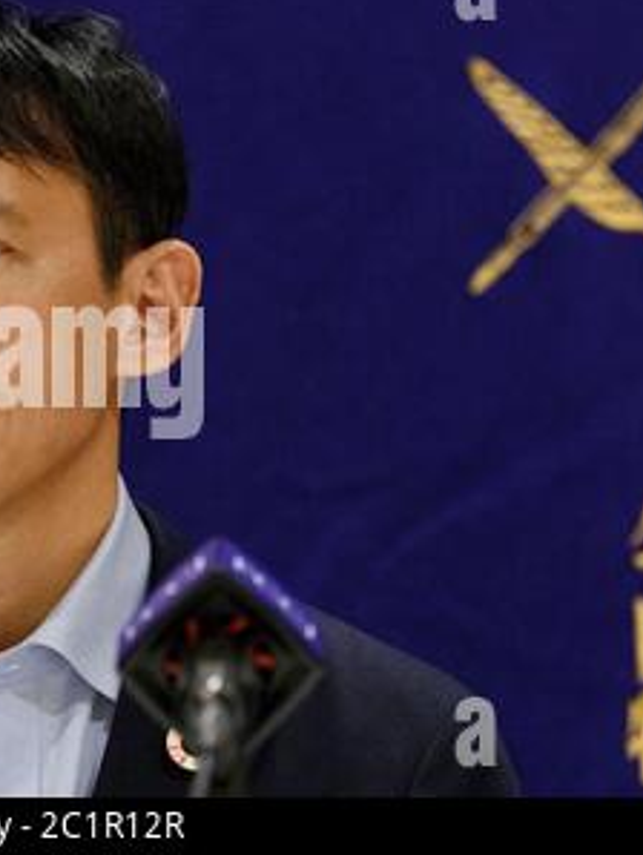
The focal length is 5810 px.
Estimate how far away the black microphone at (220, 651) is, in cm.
211.0
